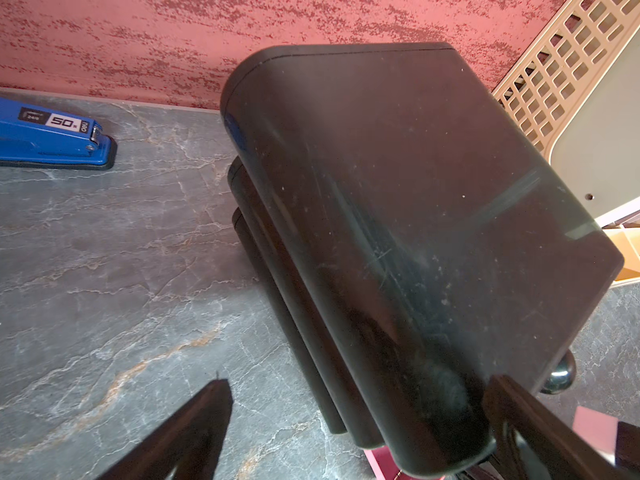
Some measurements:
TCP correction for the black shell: Right by 2 centimeters; up by 5 centimeters
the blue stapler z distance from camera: 22 centimeters
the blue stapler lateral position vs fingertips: Left by 27 centimeters
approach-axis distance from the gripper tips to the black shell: 6 centimeters
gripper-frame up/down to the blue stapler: Up by 6 centimeters
